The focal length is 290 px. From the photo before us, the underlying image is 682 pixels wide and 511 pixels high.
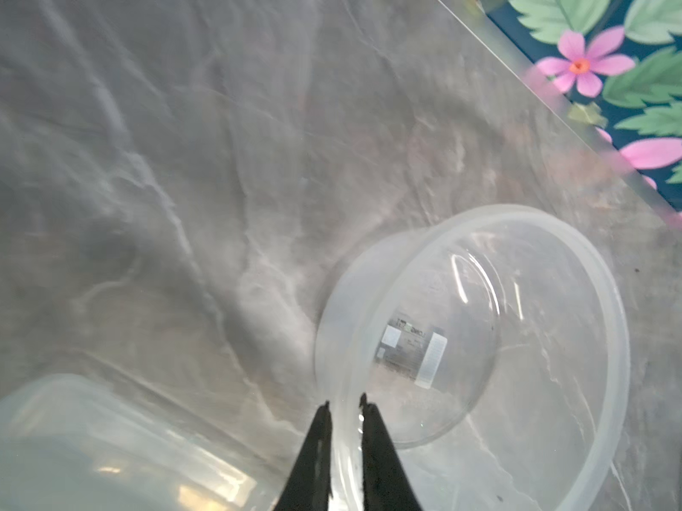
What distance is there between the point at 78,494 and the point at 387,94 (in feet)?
0.86

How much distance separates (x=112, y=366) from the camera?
14.5 cm

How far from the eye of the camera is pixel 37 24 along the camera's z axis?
0.13 meters

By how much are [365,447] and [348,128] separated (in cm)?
15.8

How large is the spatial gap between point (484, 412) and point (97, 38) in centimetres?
31.6

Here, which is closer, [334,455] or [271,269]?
[334,455]

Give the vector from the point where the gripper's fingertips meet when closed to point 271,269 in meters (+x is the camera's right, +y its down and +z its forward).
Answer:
(-0.043, -0.043, 0.071)

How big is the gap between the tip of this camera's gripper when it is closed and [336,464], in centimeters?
1.9

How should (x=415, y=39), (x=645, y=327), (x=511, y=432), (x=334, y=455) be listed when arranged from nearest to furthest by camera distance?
(x=334, y=455) → (x=415, y=39) → (x=511, y=432) → (x=645, y=327)

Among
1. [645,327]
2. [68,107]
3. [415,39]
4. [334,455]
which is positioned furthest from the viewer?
[645,327]

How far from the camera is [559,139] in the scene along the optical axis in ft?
0.76

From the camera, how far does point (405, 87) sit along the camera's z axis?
187mm

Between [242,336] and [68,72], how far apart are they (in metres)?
0.14

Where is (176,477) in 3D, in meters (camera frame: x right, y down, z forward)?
(-0.087, 0.110, 0.154)

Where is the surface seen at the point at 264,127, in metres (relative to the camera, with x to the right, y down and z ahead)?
(-0.043, -0.067, 0.162)

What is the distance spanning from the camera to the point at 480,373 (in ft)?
0.69

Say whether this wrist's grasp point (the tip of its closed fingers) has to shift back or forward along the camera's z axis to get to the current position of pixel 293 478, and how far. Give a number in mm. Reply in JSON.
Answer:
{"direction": "back", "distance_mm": 30}

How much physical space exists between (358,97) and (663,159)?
0.31 meters

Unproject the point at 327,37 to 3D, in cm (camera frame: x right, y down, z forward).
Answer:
(-0.7, -12.2, 17.1)

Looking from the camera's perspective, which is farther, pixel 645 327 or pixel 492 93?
pixel 645 327

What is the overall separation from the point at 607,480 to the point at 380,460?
348 mm

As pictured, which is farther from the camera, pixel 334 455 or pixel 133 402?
pixel 133 402

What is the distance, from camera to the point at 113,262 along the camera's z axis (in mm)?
144

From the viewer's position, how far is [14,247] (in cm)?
13.3

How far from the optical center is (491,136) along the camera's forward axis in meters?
0.21

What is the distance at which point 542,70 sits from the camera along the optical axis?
231mm

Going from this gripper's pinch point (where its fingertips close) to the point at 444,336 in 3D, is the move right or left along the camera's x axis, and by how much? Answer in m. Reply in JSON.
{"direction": "right", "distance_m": 0.069}
